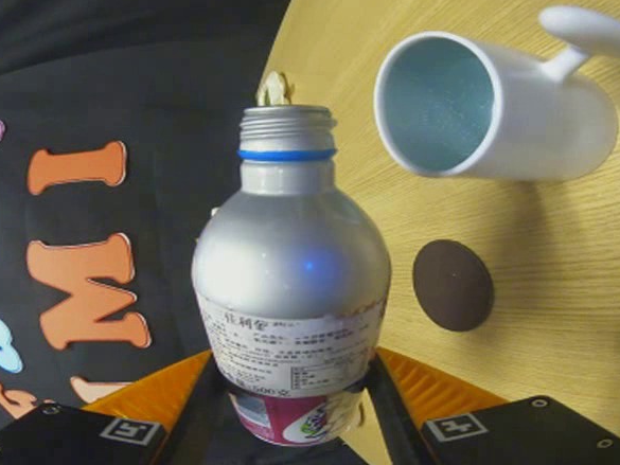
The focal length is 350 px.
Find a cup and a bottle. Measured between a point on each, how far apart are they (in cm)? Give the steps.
Cup: at (498, 136), depth ≈ 8.0 cm
Bottle: at (290, 273), depth ≈ 8.8 cm
Difference in the image plane ≈ 7.2 cm
Depth difference = 8.8 - 8.0 = 0.8 cm
Straight-line distance = √(difference in the image plane² + depth difference²) = √(7.2² + 0.8²) = 7.2 cm
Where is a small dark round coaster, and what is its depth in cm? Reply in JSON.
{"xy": [450, 279], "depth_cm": 21.4}
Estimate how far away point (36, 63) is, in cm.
63.7
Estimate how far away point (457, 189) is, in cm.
19.6
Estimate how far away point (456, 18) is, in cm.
15.5
